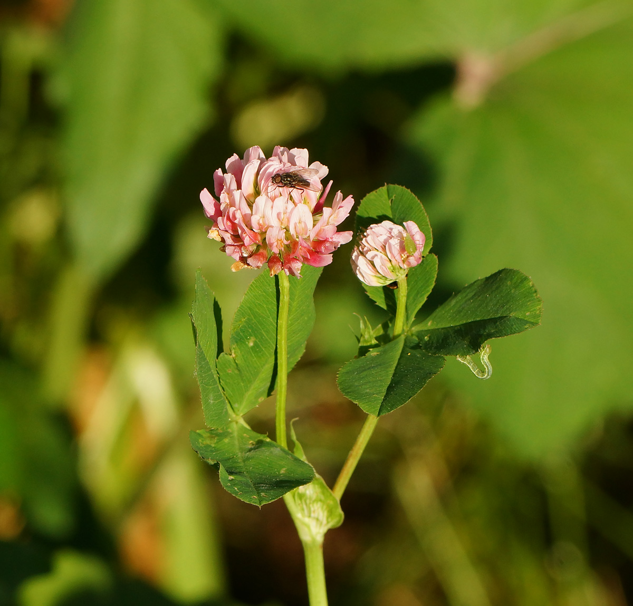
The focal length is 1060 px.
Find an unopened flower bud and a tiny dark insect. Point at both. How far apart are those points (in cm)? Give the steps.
Unopened flower bud: at (387, 252), depth: about 15.5 cm
Tiny dark insect: at (295, 179), depth: about 15.0 cm
Gap in the image plane: about 1.7 cm
Depth gap = 15.5 - 15.0 = 0.5 cm
Distance = sqrt(gap in the image plane^2 + depth gap^2) = sqrt(1.7^2 + 0.5^2) = 1.8 cm
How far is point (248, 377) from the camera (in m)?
0.17
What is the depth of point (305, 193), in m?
0.15
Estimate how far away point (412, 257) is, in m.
0.15
